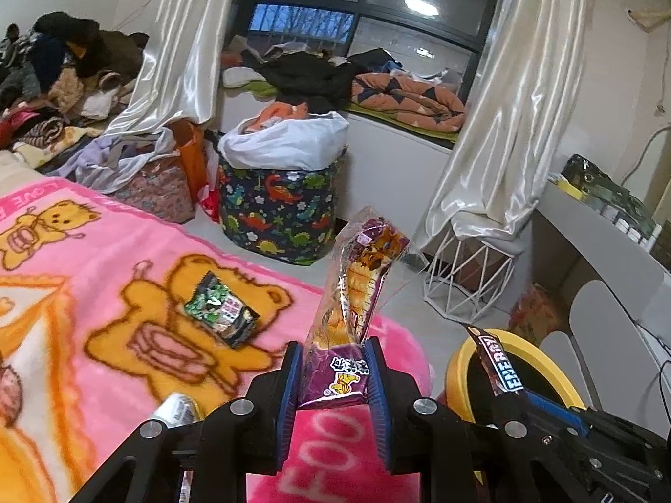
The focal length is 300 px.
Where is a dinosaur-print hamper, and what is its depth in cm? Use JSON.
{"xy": [276, 214], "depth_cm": 112.7}
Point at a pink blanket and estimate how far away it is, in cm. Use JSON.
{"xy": [78, 329], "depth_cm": 22.0}
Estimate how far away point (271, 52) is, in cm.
155.5
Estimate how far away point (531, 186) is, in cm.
100.5
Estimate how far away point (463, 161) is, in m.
1.12
